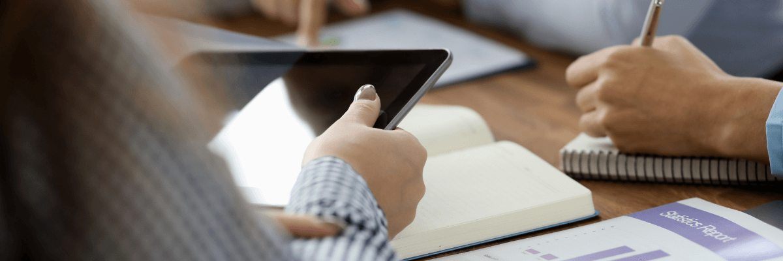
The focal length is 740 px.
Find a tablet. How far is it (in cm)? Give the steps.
Location: (335, 80)
Endpoints: (201, 57), (436, 80)
Size in the image = √((436 − 201)² + (80 − 57)²) = 236 px
Real size ≈ 18.0 cm
Depth = focal length × real size ÷ size in the image = 740 × 18.0 ÷ 236 = 56.4 cm
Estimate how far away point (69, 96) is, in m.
0.288
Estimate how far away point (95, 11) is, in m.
0.292
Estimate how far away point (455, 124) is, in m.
0.627
